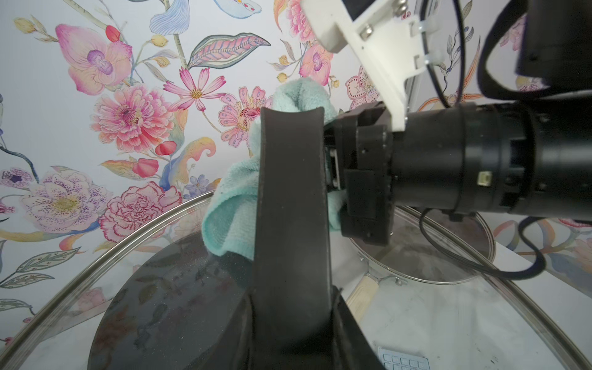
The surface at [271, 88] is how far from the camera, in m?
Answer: roughly 0.464 meters
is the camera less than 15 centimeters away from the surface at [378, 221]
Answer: yes
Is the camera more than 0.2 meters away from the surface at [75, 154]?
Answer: yes
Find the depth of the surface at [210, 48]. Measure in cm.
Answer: roughly 37.6 centimeters
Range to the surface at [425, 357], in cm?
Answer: roughly 34.8 centimeters
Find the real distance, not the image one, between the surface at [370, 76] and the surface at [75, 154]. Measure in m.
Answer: roughly 0.469 meters
